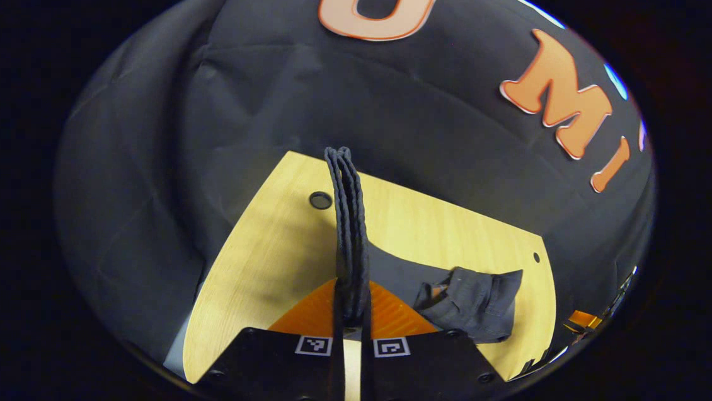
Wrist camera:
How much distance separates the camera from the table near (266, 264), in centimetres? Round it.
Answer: Roughly 32cm.
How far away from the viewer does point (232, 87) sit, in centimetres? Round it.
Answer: Around 37cm.
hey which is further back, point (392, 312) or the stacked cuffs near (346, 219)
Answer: The stacked cuffs near (346, 219) is deeper.
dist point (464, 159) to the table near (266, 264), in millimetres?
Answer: 521mm
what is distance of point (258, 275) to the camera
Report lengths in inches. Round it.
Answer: 12in or so.
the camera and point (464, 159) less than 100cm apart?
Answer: yes
